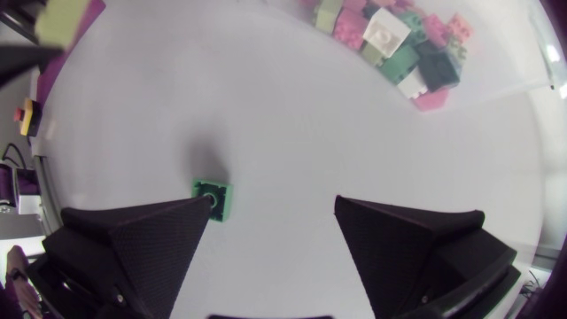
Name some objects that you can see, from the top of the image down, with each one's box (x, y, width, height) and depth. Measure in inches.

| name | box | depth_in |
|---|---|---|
| green toy brick | [314, 0, 29, 35] | 6.3 |
| pink toy brick | [333, 8, 36, 42] | 6.1 |
| white toy brick | [363, 8, 48, 50] | 5.0 |
| green toy brick | [361, 42, 24, 24] | 6.6 |
| green toy brick | [378, 45, 42, 40] | 6.1 |
| white toy brick | [398, 67, 30, 31] | 6.0 |
| pink toy brick | [413, 89, 36, 23] | 6.1 |
| green toy brick | [192, 179, 41, 43] | 6.2 |

